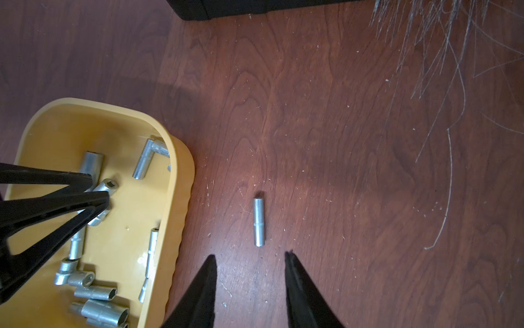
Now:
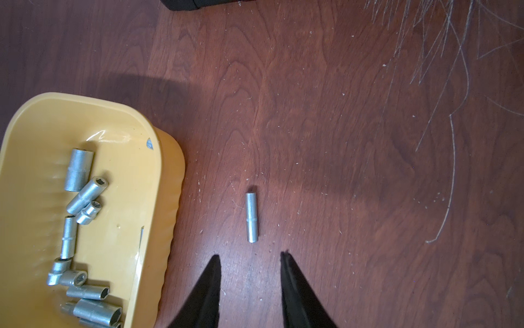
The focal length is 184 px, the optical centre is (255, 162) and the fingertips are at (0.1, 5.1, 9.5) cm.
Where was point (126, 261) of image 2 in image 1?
[134, 262]
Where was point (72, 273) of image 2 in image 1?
[80, 274]
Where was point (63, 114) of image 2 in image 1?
[79, 118]
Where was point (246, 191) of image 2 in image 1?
[253, 196]
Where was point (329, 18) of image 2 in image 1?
[336, 33]
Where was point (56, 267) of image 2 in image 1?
[63, 267]
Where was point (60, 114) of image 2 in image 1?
[74, 118]
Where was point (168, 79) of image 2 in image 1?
[179, 86]
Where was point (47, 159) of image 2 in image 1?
[60, 161]
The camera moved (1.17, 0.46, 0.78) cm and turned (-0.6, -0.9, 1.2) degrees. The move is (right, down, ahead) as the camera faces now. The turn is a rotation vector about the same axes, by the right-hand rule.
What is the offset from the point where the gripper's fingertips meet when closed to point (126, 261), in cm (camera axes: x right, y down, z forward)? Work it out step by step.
Same point in image 1: (134, 262)
Lens distortion: small
Without the rotation = (134, 262) rotated by (0.6, 0.9, -1.2) degrees = (141, 261)
Parallax in x = 141 − 126 = 15 px
Pixels from centre = 141 − 255 = -114 px
Depth = (focal length × move right − pixels from centre × move ahead) ÷ parallax = (184 × 1.17 − (-114) × 0.78) ÷ 15 = (215.28 − (-88.92)) ÷ 15 = 304.2 ÷ 15 = 20.3 cm
Right of the camera ≈ -14.2 cm
Down from the camera ≈ 10.2 cm
From the fingertips = (right, down, depth) − fingertips = (-14.2, 10.2, 20.3) − (0.1, 5.1, 9.5) = (-14.3, 5.1, 10.8) cm
Would closing now pinch that exact spot? no
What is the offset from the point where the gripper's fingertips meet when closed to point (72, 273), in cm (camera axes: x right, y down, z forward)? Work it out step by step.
Same point in image 1: (80, 274)
Lens distortion: small
Without the rotation = (80, 274) rotated by (0.6, 0.9, -1.2) degrees = (89, 273)
Parallax in x = 89 − 72 = 17 px
Pixels from centre = 89 − 255 = -166 px
Depth = (focal length × move right − pixels from centre × move ahead) ÷ parallax = (184 × 1.17 − (-166) × 0.78) ÷ 17 = (215.28 − (-129.48)) ÷ 17 = 344.76 ÷ 17 = 20.3 cm
Right of the camera ≈ -20.2 cm
Down from the camera ≈ 11.6 cm
From the fingertips = (right, down, depth) − fingertips = (-20.2, 11.6, 20.3) − (0.1, 5.1, 9.5) = (-20.3, 6.5, 10.8) cm
Would closing now pinch that exact spot? no
